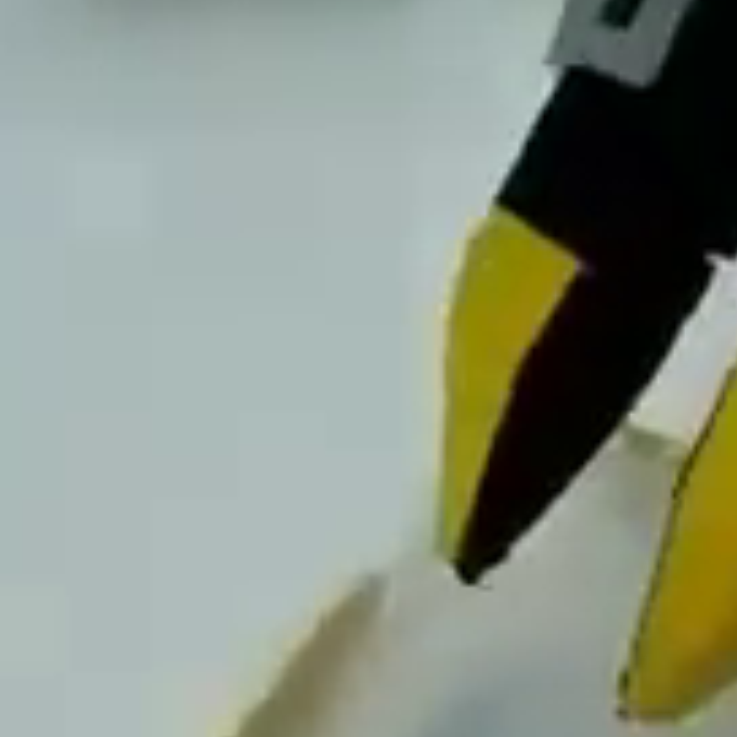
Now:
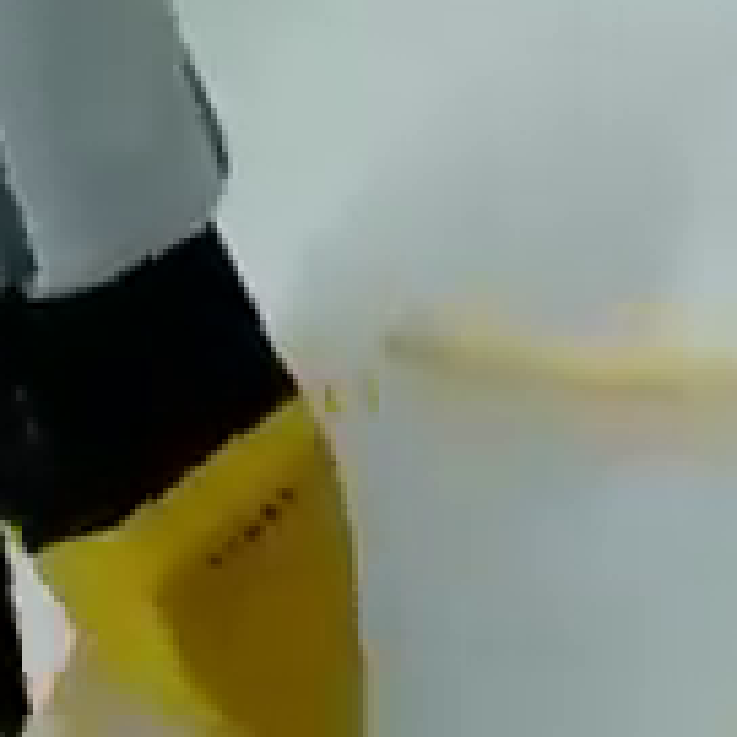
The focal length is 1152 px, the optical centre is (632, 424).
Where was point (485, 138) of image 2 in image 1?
hidden
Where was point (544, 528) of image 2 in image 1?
hidden
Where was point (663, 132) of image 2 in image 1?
out of view
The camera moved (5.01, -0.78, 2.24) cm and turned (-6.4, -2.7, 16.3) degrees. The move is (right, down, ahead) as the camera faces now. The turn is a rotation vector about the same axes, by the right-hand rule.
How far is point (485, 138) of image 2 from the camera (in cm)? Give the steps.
In image 1: hidden, so can't triangulate
Depth by eye ≈ 34.3 cm
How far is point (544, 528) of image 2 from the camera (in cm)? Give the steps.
In image 1: hidden, so can't triangulate
Depth by eye ≈ 24.8 cm
